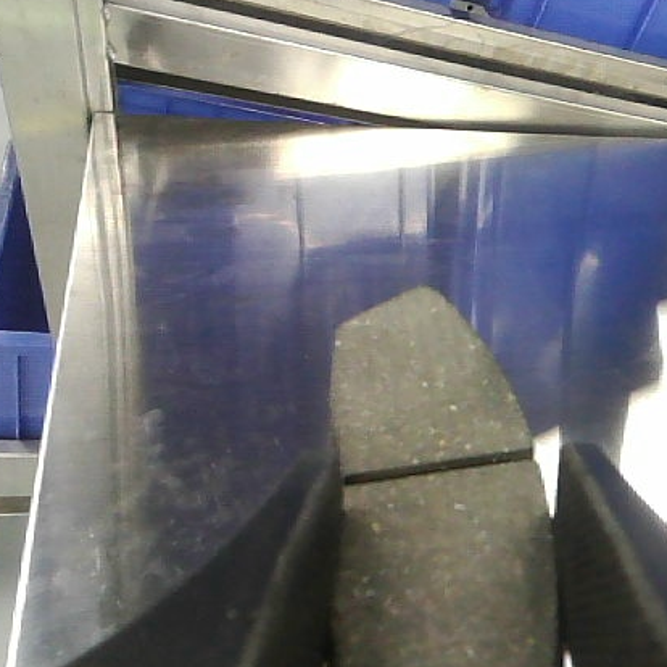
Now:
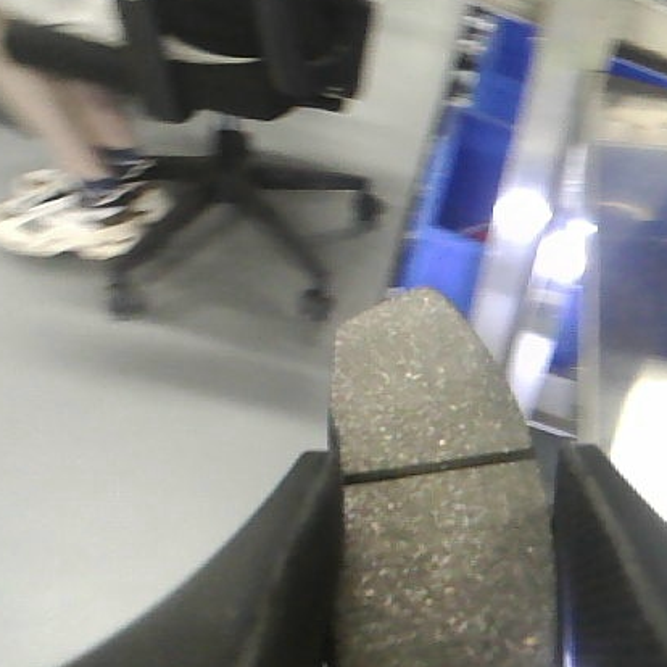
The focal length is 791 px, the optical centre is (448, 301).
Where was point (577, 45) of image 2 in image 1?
[58, 87]
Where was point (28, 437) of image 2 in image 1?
out of view
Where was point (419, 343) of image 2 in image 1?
moved
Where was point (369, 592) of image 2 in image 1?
moved
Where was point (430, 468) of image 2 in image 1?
moved
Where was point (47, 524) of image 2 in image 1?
out of view
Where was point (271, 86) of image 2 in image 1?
out of view
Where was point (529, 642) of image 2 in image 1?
moved
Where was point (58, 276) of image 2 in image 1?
out of view
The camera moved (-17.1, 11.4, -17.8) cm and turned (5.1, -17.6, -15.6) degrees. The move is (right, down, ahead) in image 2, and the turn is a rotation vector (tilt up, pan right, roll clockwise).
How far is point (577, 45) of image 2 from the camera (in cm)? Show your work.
Match in image 1: (58, 87)
Lens distortion: small
Without the rotation = (58, 87) rotated by (-5.1, 17.6, 15.6) degrees = (384, 120)
Shift in x = 384 - 577 = -193 px
Pixels from centre = 384 - 448 = -64 px
Depth = (focal length * move right - pixels from centre * move ahead) / shift = (791 * (-17.1) - (-64) * (-17.8)) / (-193) = (-13526.1 - 1139.2) / (-193) = -14665.3 / (-193) = 76.0 cm
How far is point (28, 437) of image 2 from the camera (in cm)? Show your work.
Match in image 1: out of view, so can't triangulate
Estimated depth: about 128.9 cm
